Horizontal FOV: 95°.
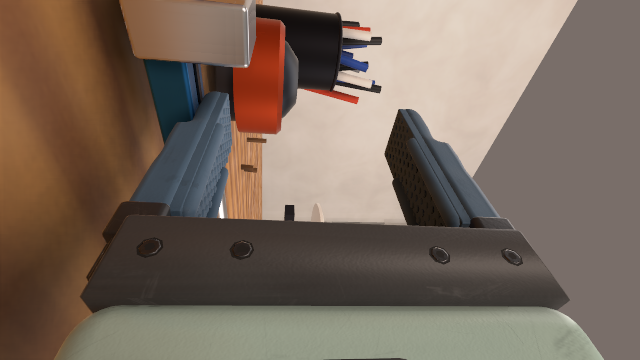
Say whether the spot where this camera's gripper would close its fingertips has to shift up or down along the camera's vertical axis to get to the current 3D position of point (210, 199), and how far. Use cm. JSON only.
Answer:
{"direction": "down", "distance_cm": 3.5}

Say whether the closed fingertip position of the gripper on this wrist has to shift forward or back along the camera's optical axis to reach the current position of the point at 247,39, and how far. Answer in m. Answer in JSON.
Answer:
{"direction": "back", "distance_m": 0.052}

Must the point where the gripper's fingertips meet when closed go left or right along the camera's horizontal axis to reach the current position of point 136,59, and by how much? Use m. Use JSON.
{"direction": "left", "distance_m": 0.072}

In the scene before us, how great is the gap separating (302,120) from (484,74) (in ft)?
4.273

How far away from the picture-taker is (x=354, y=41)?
440mm

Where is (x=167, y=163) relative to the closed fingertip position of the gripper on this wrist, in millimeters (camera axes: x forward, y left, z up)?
(-58, 44, -22)

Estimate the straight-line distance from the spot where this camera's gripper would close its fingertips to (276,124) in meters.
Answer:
0.112

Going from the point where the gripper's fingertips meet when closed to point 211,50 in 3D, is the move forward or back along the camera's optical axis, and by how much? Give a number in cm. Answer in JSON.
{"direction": "back", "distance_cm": 5.2}

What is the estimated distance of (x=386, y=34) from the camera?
1.828 m

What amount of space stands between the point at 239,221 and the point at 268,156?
2318 mm

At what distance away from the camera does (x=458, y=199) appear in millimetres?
99

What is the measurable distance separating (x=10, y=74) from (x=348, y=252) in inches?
3.29

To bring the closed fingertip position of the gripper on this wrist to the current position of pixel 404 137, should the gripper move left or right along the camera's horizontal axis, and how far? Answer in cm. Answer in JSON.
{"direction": "right", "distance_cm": 4.2}

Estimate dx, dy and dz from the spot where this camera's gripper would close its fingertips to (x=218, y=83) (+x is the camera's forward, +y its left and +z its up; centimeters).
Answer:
(8.5, 7.7, 4.9)

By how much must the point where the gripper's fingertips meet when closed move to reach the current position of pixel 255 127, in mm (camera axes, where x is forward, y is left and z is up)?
(109, 53, 19)

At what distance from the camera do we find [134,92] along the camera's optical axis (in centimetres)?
12.2

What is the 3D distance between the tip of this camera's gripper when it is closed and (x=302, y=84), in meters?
0.306

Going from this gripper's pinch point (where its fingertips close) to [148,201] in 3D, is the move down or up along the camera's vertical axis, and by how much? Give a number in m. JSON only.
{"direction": "down", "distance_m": 0.033}

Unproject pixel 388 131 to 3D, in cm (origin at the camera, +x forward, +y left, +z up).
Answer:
(229.2, -52.7, 37.3)

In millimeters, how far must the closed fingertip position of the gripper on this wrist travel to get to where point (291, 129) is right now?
2092
